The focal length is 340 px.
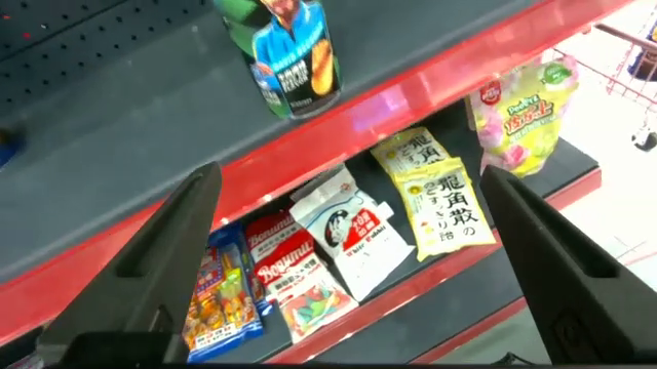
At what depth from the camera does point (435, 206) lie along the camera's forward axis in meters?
0.615

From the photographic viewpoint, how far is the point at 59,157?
0.328m

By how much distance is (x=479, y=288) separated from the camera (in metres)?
0.916

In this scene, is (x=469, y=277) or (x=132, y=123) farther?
(x=469, y=277)

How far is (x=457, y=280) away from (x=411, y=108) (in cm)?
80.1

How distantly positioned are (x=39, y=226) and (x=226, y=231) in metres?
0.441

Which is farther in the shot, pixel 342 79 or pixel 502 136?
pixel 502 136

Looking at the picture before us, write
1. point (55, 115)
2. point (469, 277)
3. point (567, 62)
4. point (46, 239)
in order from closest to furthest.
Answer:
point (46, 239), point (55, 115), point (567, 62), point (469, 277)

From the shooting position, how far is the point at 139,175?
270mm

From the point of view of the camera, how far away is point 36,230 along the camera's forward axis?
0.267m

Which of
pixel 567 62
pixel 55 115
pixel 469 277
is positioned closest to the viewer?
pixel 55 115

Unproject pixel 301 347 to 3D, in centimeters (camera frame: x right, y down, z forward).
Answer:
(-4.5, 26.4, 57.0)

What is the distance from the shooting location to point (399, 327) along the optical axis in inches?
35.84

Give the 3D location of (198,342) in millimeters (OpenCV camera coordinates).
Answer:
(-223, 261, 581)

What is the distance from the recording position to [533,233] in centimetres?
9.5

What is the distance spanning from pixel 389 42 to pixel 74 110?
36.0 centimetres

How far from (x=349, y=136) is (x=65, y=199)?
244mm

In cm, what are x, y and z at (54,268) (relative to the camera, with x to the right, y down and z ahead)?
(-19.8, 5.5, 24.3)

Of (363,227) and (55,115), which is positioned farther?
(363,227)

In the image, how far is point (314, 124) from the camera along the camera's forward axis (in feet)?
0.828

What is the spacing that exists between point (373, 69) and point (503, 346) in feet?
3.061

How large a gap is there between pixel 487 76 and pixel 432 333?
0.788m

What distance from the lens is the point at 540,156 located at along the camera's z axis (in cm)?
60.5
